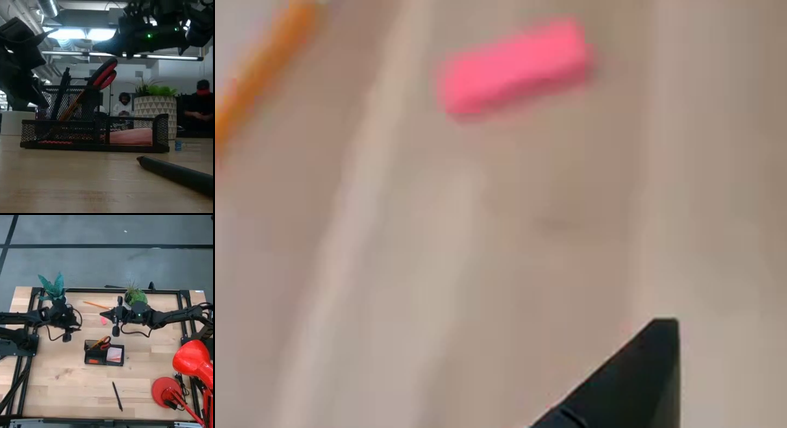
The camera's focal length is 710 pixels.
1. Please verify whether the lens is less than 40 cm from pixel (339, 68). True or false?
true
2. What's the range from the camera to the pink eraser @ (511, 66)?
approx. 24.0 cm
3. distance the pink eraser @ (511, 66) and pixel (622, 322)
approx. 9.7 cm
